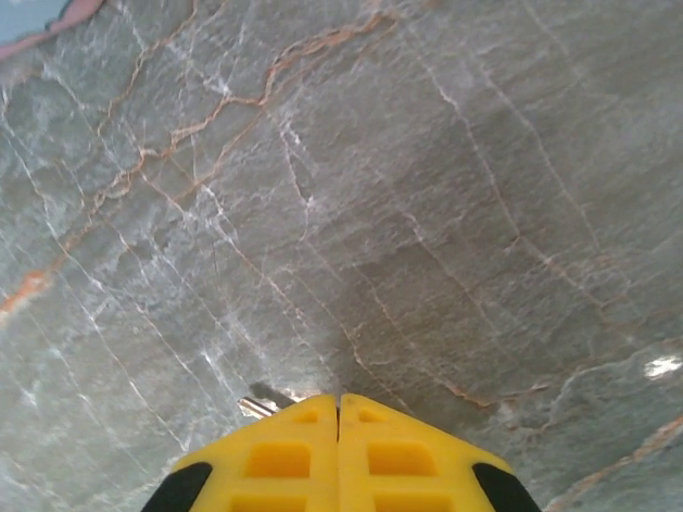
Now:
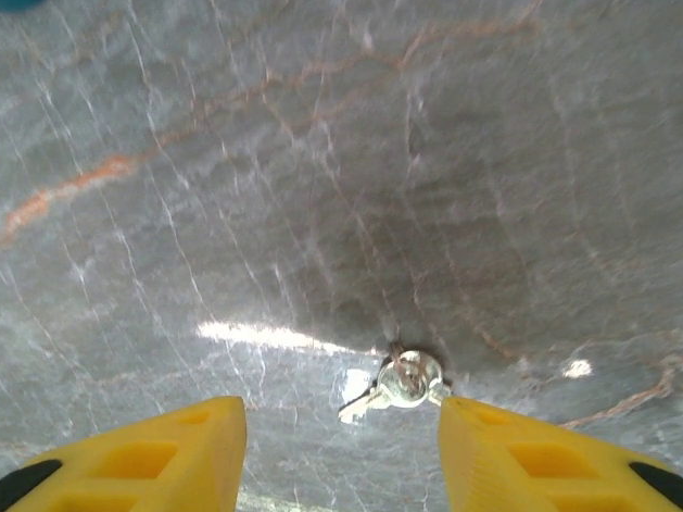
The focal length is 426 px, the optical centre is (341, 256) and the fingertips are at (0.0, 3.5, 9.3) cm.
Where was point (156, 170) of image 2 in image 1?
[69, 276]
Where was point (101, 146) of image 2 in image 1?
[16, 265]
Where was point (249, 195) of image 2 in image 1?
[158, 281]
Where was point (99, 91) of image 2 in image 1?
[1, 212]
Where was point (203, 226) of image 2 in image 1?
[126, 325]
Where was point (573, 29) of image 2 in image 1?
[436, 5]
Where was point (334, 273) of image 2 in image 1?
[264, 347]
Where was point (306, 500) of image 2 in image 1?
out of view
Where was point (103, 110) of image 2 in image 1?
[9, 229]
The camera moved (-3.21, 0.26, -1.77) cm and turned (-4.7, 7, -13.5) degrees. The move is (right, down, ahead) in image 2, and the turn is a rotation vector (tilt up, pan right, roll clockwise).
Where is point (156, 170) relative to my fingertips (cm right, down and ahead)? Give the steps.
Match in image 1: (69, 276)
Lens distortion: small
Corrected for the turn = (69, 276) rotated by (4.7, -7, 13.5) degrees = (-5, 165)
Shift in x = -5 - 156 = -161 px
Pixels from centre = -5 - 341 = -346 px
Depth = (focal length · move right - pixels from centre · move ahead) / shift = (426 · (-3.21) - (-346) · (-1.77)) / (-161) = (-1367.46 - 612.42) / (-161) = -1979.88 / (-161) = 12.3 cm
Right of the camera = (x - centre x) · depth / focal length = (156 - 341) · 12.3 / 426 = -5.3 cm
Down from the camera = (y - centre y) · depth / focal length = (170 - 256) · 12.3 / 426 = -2.5 cm
From the fingertips = (right, down, depth) - fingertips = (-5.3, -2.5, 12.3) - (0.0, 3.5, 9.3) = (-5.3, -6.0, 3.0) cm
Would closing now pinch that exact spot? no
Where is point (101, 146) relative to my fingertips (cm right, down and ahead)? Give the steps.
Match in image 1: (16, 265)
Lens distortion: small
Corrected for the turn = (16, 265) rotated by (4.7, -7, 13.5) degrees = (-66, 137)
Shift in x = -66 - 101 = -167 px
Pixels from centre = -66 - 341 = -407 px
Depth = (focal length · move right - pixels from centre · move ahead) / shift = (426 · (-3.21) - (-407) · (-1.77)) / (-167) = (-1367.46 - 720.39) / (-167) = -2087.85 / (-167) = 12.5 cm
Right of the camera = (x - centre x) · depth / focal length = (101 - 341) · 12.5 / 426 = -7.0 cm
Down from the camera = (y - centre y) · depth / focal length = (146 - 256) · 12.5 / 426 = -3.2 cm
From the fingertips = (right, down, depth) - fingertips = (-7.0, -3.2, 12.5) - (0.0, 3.5, 9.3) = (-7.0, -6.7, 3.2) cm
Would closing now pinch that exact spot? no
